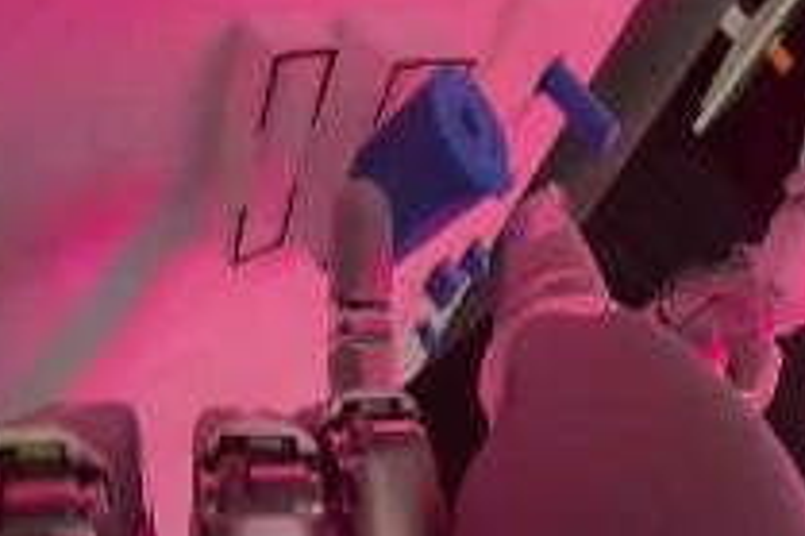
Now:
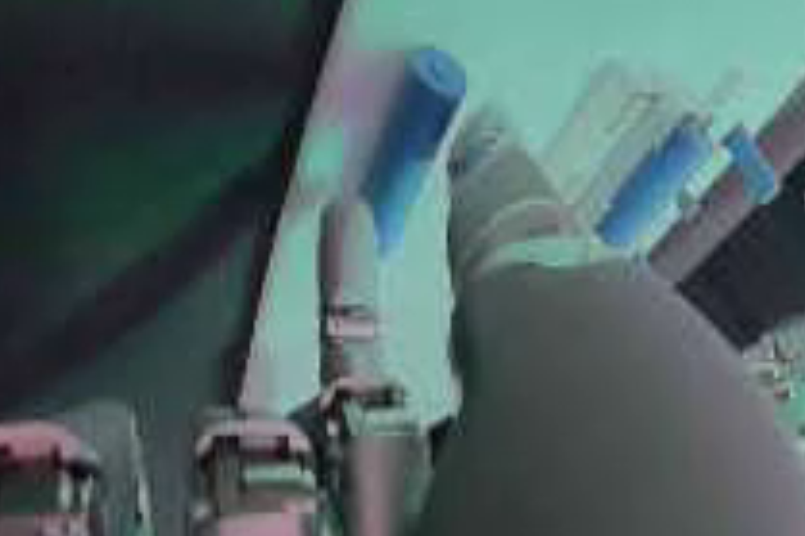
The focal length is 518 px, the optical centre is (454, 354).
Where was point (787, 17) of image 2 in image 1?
out of view
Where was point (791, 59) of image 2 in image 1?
out of view
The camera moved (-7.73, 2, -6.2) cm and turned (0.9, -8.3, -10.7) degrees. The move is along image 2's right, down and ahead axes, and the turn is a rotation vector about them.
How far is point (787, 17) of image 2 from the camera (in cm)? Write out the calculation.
In image 1: out of view, so can't triangulate
Depth by eye ≈ 22.5 cm
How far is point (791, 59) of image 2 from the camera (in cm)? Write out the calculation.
In image 1: out of view, so can't triangulate
Depth by eye ≈ 27.7 cm
